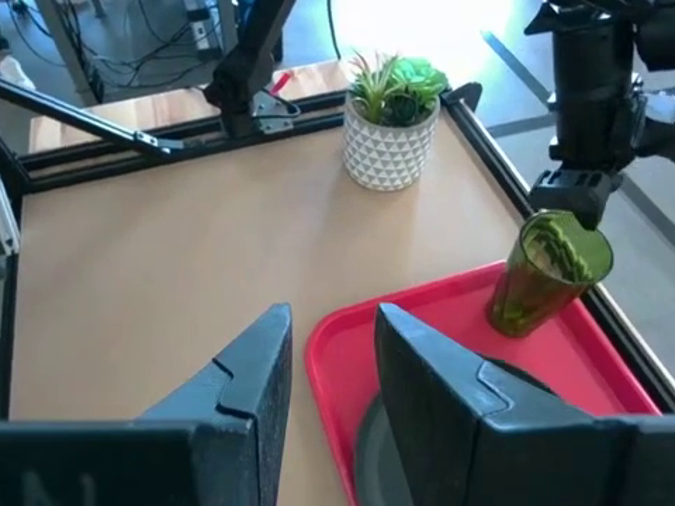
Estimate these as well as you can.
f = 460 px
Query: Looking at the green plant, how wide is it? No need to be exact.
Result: 5 inches
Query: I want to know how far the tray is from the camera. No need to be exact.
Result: 22 inches
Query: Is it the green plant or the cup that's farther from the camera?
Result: the green plant
